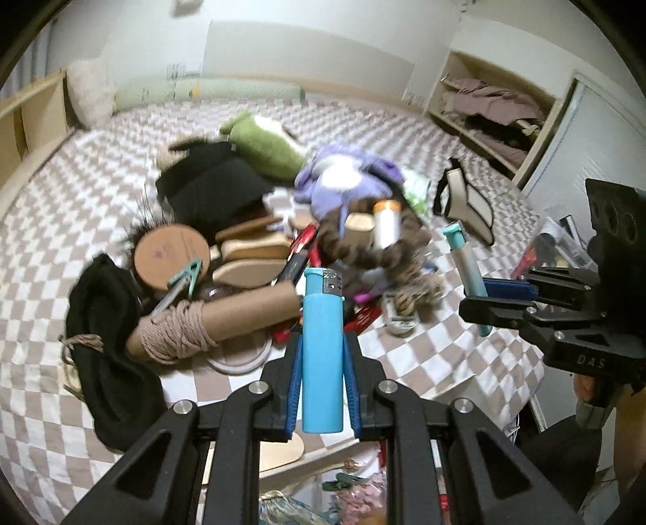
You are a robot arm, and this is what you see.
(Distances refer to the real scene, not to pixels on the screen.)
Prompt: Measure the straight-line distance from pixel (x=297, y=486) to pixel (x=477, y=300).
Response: Just about 0.232 m.

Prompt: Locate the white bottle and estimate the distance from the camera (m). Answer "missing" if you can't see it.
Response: (x=386, y=224), 0.345 m

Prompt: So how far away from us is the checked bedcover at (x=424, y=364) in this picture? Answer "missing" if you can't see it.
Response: I'd estimate 0.301 m.

